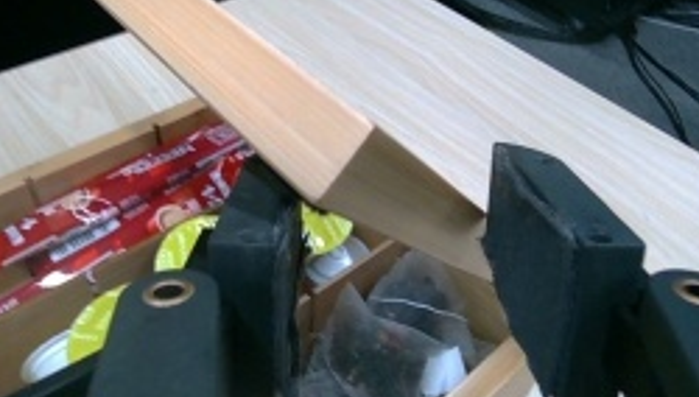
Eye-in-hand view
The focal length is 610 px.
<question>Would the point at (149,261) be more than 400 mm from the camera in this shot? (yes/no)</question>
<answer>No.</answer>
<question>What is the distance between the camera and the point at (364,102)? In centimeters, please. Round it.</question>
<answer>48 cm.</answer>
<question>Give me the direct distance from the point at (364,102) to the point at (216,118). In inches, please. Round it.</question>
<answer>6 in.</answer>
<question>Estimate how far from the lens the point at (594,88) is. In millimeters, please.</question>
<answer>1609 mm.</answer>
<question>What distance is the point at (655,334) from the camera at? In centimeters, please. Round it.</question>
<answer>7 cm.</answer>
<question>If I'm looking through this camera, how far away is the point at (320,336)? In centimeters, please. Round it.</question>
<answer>28 cm.</answer>
